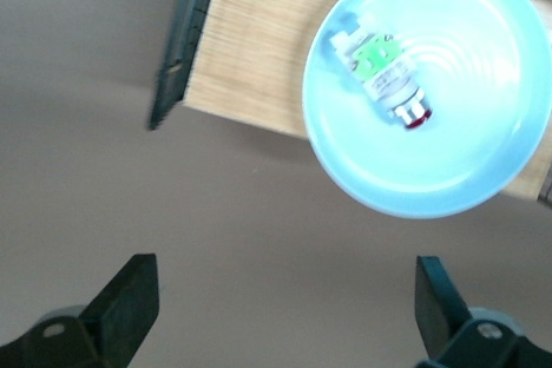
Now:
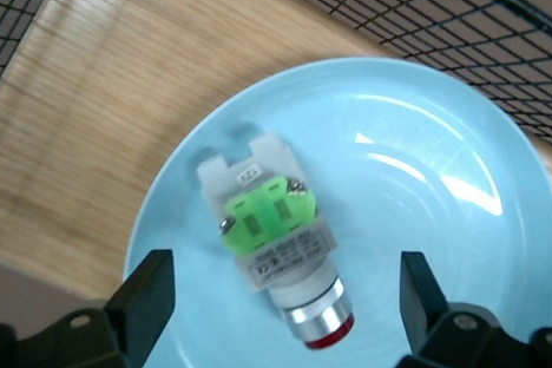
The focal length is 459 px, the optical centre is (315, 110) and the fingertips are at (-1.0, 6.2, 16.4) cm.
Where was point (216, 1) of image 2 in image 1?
out of view
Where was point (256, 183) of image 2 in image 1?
[366, 40]
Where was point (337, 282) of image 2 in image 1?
[420, 89]
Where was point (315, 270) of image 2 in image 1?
[406, 84]
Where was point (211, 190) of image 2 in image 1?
[341, 50]
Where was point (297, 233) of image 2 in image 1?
[394, 63]
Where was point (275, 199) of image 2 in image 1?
[379, 47]
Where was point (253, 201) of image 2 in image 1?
[366, 49]
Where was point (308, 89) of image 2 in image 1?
out of view
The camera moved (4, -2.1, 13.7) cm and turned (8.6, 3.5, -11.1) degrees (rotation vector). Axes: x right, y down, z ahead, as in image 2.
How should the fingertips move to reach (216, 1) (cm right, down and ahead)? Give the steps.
Match in image 1: out of view, so can't triangulate
Depth ≈ 18.8 cm
Right of the camera = (x − centre x) × depth ÷ focal length = (216 − 315) × 18.8 ÷ 459 = -4.1 cm
Down from the camera = (y − centre y) × depth ÷ focal length = (1 − 110) × 18.8 ÷ 459 = -4.5 cm
Offset = (right, down, depth) − fingertips = (-4.1, -4.5, 18.8) − (-1.0, 6.2, 16.4) = (-3.1, -10.7, 2.4) cm
Would closing now pinch that exact spot? no
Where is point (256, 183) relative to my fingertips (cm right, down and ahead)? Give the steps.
Match in image 1: (366, 40)
Lens distortion: small
Corrected for the turn = (366, 40) rotated by (-8.6, -3.5, 11.1) degrees = (343, 117)
Disparity in x = 343 − 256 = 87 px
Pixels from centre = 343 − 315 = 28 px
Depth = (focal length × move right − pixels from centre × move ahead) ÷ disparity = (459 × 4 − 28 × 13.7) ÷ 87 = (1836 − 383.6) ÷ 87 = 1452.4 ÷ 87 = 16.7 cm
Right of the camera = (x − centre x) × depth ÷ focal length = (256 − 315) × 16.7 ÷ 459 = -2.1 cm
Down from the camera = (y − centre y) × depth ÷ focal length = (183 − 110) × 16.7 ÷ 459 = 2.7 cm
Offset = (right, down, depth) − fingertips = (-2.1, 2.7, 16.7) − (-1.0, 6.2, 16.4) = (-1.1, -3.5, 0.3) cm
Would closing now pinch that exact spot? no
